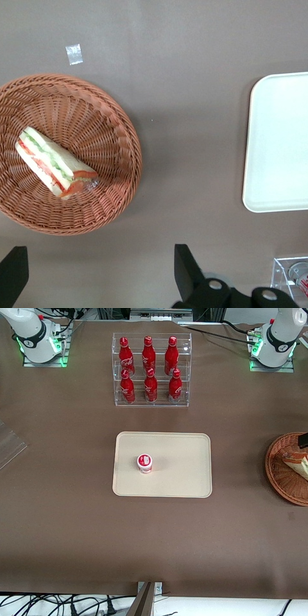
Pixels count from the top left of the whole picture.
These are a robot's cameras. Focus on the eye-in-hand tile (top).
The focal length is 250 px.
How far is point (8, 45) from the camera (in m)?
0.424
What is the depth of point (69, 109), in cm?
44.3
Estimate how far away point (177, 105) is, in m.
0.447
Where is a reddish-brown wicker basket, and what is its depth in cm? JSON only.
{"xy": [0, 115], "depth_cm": 43.1}
